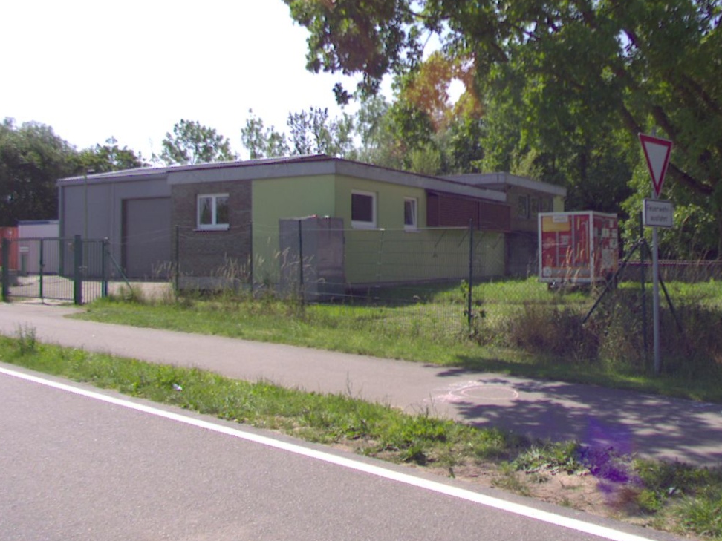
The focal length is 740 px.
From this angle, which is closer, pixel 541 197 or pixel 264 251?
pixel 264 251

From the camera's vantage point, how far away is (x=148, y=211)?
3324 centimetres

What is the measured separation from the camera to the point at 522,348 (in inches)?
415

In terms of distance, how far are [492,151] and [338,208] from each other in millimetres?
36165

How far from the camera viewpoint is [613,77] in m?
8.30

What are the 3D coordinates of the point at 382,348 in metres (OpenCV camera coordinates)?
(0.35, 1.12, 11.09)

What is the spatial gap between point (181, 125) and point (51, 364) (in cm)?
7431

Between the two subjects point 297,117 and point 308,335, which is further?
point 297,117

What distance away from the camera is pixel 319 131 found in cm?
7087

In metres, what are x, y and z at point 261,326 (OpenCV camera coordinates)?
(-1.78, 1.00, 13.95)

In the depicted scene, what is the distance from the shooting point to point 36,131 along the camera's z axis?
7986 cm

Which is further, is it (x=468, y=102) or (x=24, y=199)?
(x=24, y=199)

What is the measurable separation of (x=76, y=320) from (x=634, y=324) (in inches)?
504

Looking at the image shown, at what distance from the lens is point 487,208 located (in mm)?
28842

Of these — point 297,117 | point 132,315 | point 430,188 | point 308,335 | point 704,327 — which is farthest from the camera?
point 297,117

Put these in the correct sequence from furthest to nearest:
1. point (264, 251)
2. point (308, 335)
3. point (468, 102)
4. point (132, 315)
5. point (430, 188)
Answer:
point (430, 188)
point (264, 251)
point (132, 315)
point (468, 102)
point (308, 335)

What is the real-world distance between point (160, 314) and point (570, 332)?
10.5m

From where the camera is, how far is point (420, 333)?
39.7ft

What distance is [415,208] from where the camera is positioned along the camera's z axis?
25109 millimetres

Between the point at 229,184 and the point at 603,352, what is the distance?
16.0 meters

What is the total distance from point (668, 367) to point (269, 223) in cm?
1534

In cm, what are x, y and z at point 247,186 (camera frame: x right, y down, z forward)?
(-340, -249, 2297)

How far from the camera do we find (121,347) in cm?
1219
